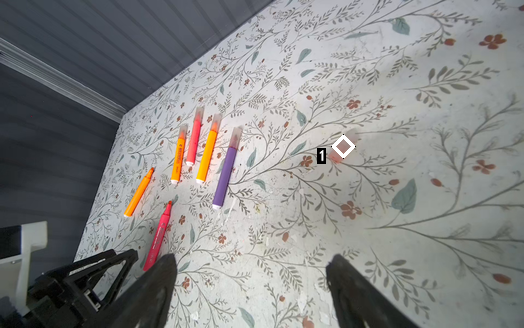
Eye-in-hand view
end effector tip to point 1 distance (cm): 18.4
